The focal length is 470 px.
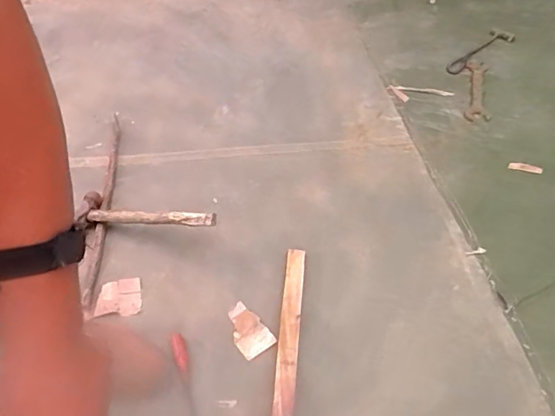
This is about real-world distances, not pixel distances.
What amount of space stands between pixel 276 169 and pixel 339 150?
0.149 meters

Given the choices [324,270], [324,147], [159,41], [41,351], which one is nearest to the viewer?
[41,351]

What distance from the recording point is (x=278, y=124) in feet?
3.711

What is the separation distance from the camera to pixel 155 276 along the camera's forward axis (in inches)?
32.38

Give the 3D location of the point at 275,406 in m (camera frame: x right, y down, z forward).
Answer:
(-0.003, 0.276, 0.649)

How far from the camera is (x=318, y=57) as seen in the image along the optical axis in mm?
1298

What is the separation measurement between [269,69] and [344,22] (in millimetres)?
296

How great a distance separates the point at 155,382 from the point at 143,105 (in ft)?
2.391

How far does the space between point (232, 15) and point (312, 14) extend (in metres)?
0.251

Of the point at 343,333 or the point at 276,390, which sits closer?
the point at 276,390

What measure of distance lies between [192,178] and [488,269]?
59.6 centimetres

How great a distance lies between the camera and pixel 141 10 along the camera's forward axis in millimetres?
1508

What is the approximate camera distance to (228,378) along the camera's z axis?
0.700 metres

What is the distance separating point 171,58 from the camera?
1.318 metres

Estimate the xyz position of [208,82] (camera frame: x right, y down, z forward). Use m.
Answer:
(-0.186, -0.338, 1.262)

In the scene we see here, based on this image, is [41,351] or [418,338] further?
[418,338]

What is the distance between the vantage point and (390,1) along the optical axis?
4.865ft

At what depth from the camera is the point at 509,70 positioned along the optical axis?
1197 mm

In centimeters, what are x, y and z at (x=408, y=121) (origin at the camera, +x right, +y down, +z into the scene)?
(30.5, -20.1, 108.4)

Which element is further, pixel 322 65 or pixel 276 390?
pixel 322 65

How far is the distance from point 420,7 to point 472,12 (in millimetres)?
152

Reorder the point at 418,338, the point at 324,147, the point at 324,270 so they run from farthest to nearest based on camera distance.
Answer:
the point at 324,147 → the point at 324,270 → the point at 418,338

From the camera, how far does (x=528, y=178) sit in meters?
0.952
